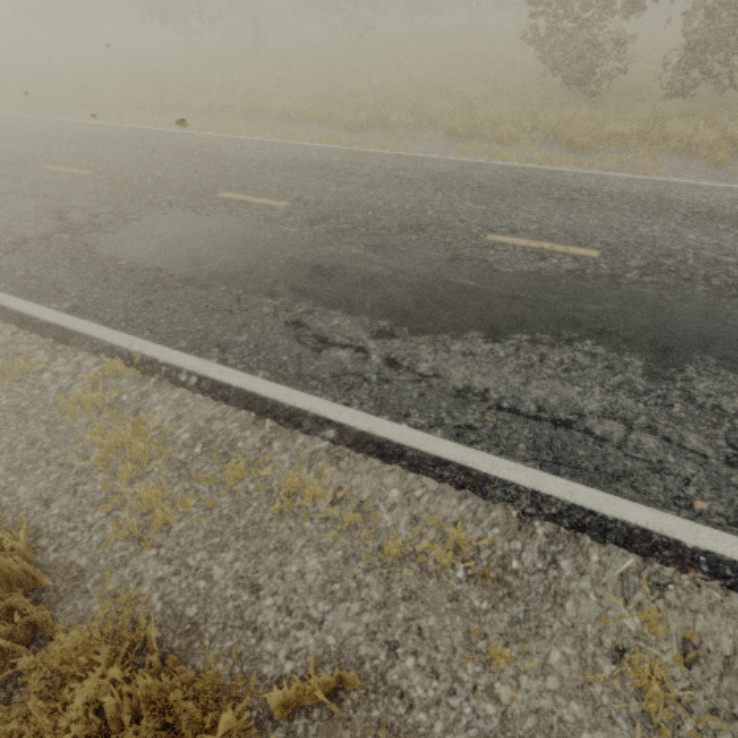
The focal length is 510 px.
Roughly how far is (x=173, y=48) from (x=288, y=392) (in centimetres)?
3250

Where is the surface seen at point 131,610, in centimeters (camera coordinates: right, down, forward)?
(-138, 140, 331)

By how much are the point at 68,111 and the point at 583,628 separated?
833 inches

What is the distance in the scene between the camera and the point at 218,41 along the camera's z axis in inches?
1281

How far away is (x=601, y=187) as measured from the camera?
8.01m

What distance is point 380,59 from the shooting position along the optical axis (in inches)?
805

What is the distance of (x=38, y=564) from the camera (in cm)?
401

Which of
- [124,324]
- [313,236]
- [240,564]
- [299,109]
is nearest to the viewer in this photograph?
[240,564]

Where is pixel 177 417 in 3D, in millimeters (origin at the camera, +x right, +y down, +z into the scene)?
(-1762, 424, 5000)

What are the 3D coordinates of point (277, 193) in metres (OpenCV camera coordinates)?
(-1.58, -3.11, 8.77)

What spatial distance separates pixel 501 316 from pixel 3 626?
456 centimetres

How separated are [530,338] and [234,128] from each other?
1201 centimetres

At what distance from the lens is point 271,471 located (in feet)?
14.2

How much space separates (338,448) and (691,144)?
10371 millimetres

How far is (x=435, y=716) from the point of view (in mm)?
2964

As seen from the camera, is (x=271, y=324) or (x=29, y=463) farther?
(x=271, y=324)

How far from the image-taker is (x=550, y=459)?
12.9 feet

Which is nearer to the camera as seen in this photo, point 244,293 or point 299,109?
point 244,293

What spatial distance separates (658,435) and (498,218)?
4.31 meters

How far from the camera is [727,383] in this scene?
13.9 feet

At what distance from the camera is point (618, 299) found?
532 centimetres

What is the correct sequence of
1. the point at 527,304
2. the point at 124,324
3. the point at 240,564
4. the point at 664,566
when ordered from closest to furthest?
the point at 664,566
the point at 240,564
the point at 527,304
the point at 124,324

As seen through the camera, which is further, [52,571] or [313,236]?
[313,236]
